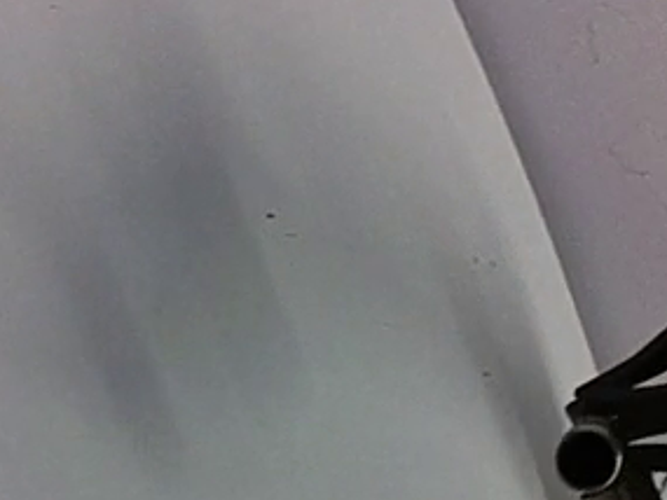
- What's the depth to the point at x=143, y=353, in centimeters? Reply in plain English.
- The distance between the lens and the point at x=143, y=353 is 41.2 centimeters.
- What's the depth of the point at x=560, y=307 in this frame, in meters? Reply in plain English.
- From where the picture was taken, the point at x=560, y=307 is about 0.784 meters away.
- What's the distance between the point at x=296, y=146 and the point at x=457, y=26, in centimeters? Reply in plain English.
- The Euclidean distance from the point at x=296, y=146 to the point at x=457, y=26 measures 31.8 centimeters.
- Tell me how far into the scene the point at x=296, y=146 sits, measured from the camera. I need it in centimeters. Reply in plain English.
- Seen from the camera, the point at x=296, y=146 lies at a depth of 54.7 centimeters.
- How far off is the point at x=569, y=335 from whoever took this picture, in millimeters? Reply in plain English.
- Seen from the camera, the point at x=569, y=335 lies at a depth of 784 millimeters.
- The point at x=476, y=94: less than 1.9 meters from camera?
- yes
